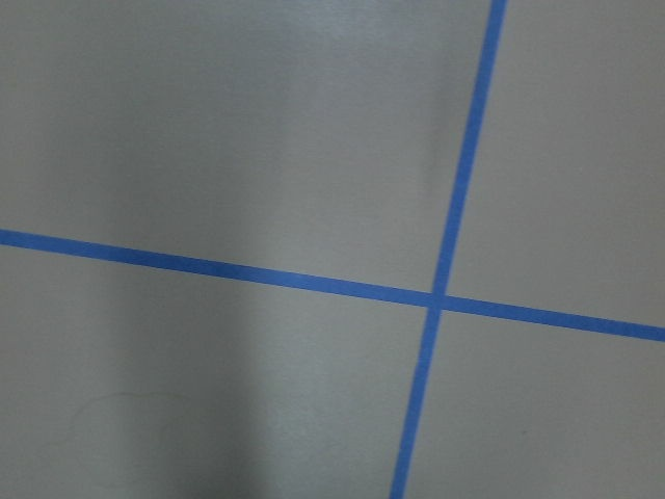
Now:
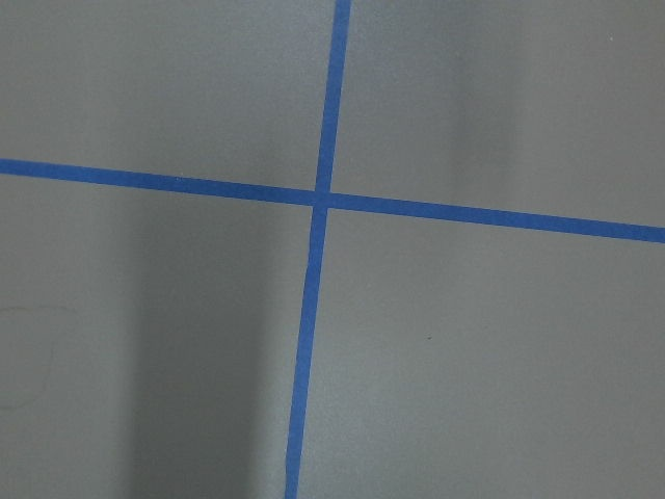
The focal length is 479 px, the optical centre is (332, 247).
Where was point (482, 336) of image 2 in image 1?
[541, 426]
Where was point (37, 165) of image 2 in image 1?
[111, 245]
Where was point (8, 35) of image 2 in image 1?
[83, 108]
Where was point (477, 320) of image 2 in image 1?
[537, 412]
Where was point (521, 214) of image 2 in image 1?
[587, 314]
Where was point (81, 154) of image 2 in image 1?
[157, 235]
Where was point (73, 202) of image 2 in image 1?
[147, 283]
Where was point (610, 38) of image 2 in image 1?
out of view
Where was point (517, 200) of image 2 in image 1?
[585, 300]
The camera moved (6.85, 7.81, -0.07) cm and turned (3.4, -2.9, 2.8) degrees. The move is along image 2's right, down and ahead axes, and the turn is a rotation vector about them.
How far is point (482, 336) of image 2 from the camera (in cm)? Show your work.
In image 1: (541, 426)
Lens distortion: small
Without the rotation = (541, 426) rotated by (-3.4, 2.9, -2.8) degrees = (586, 452)
Disparity in y = 452 - 336 = 116 px
Pixels from centre = 452 - 247 = 205 px
Depth = (focal length × move down - pixels from centre × move ahead) / disparity = (479 × 7.81 - 205 × (-0.07)) / 116 = (3740.99 - (-14.35)) / 116 = 3755.34 / 116 = 32.4 cm
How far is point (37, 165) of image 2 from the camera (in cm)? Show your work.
In image 1: (111, 245)
Lens distortion: small
Without the rotation = (111, 245) rotated by (-3.4, 2.9, -2.8) degrees = (140, 283)
Disparity in y = 283 - 165 = 118 px
Pixels from centre = 283 - 247 = 36 px
Depth = (focal length × move down - pixels from centre × move ahead) / disparity = (479 × 7.81 - 36 × (-0.07)) / 118 = (3740.99 - (-2.52)) / 118 = 3743.51 / 118 = 31.7 cm
